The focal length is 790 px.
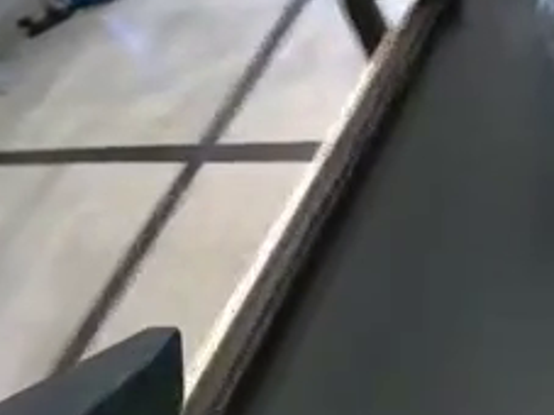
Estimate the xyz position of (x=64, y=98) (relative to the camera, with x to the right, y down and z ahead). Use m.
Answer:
(-0.777, -0.400, 3.040)

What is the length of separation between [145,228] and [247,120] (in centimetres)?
43.3

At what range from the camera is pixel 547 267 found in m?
0.425

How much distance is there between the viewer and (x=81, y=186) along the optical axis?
2540 mm

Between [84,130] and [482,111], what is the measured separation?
2.396 m

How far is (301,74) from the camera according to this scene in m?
2.367

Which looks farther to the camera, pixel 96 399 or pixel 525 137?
pixel 525 137

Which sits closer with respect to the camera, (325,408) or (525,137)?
(325,408)

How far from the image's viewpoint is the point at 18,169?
111.25 inches

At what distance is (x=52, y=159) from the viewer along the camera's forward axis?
2.764 m

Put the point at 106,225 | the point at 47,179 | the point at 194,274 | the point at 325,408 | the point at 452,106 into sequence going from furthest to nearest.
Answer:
the point at 47,179 → the point at 106,225 → the point at 194,274 → the point at 452,106 → the point at 325,408

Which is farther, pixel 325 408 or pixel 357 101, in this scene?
pixel 357 101

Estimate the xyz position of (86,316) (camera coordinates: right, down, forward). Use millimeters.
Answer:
(-480, 280, 2076)

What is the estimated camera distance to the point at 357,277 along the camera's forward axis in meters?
0.495

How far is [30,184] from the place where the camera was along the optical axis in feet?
8.908

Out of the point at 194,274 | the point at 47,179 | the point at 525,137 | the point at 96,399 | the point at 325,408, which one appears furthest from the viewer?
the point at 47,179

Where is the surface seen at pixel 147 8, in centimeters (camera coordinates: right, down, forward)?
(-50.4, -79.0, 324.2)

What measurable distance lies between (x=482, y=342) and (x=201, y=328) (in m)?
1.459

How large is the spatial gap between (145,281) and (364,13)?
1.468 meters

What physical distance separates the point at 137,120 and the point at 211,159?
487 mm

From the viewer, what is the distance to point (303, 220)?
53.1 centimetres

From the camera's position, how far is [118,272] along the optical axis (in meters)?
2.134

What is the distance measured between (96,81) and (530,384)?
2798 mm
